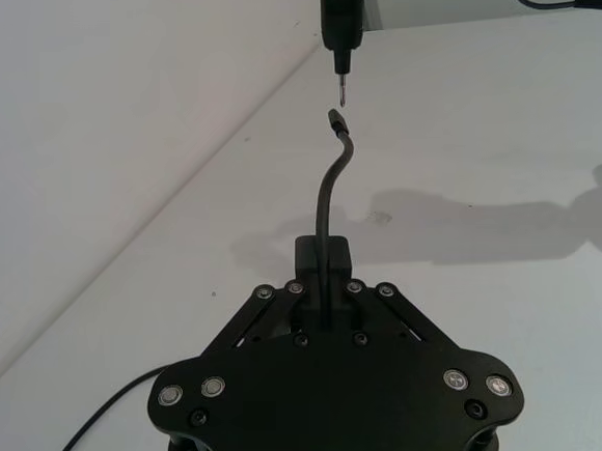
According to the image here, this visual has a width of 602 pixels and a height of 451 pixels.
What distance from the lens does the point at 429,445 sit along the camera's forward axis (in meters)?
0.087

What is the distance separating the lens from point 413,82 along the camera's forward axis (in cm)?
61.7

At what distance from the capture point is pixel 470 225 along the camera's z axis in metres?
0.383

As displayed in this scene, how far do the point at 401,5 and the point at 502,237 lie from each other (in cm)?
63.1

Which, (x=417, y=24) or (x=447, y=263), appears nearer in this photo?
(x=447, y=263)

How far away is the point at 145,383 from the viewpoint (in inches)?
13.89

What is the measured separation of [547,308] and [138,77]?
1.664 ft

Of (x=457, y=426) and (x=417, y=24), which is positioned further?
(x=417, y=24)

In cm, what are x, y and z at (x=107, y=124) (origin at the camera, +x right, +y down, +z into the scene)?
(-22.8, -11.9, 48.1)

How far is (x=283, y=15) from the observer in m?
0.730

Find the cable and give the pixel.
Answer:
[325,192]

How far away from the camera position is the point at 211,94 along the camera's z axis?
0.610 meters

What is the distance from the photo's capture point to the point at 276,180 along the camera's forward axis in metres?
0.520

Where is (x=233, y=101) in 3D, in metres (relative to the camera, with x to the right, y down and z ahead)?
(-0.108, -0.199, 0.652)

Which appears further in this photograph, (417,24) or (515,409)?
(417,24)

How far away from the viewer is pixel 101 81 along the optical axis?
47.0 cm

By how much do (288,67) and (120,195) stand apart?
0.419 m

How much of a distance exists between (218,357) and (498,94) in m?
0.550
